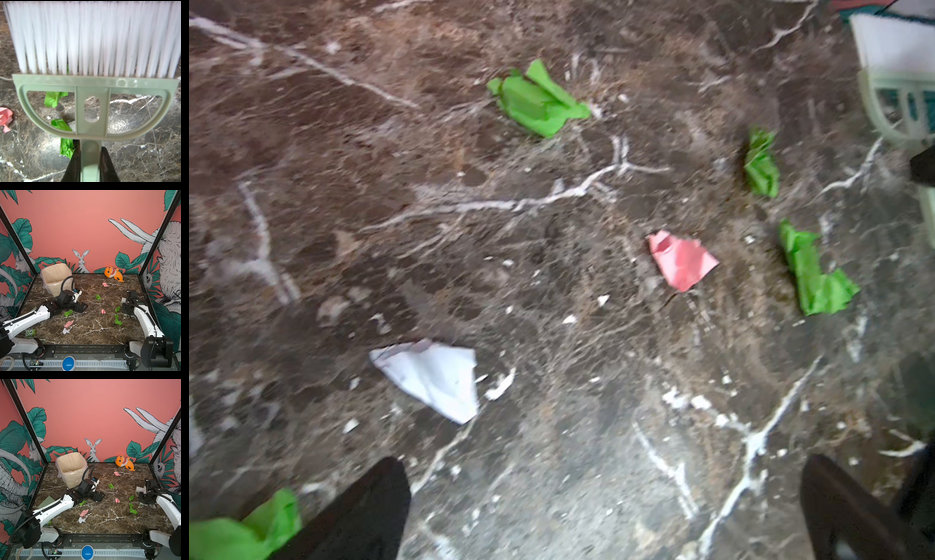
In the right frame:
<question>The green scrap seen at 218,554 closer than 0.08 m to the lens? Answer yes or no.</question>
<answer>No.</answer>
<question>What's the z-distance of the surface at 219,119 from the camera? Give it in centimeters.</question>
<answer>About 24.4 cm.</answer>
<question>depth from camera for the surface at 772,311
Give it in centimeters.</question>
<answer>About 32.7 cm.</answer>
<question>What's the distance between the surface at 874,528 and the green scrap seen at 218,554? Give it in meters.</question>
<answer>About 0.235 m.</answer>
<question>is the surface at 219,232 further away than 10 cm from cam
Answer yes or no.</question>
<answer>Yes.</answer>
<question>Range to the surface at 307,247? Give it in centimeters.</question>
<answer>About 24.3 cm.</answer>
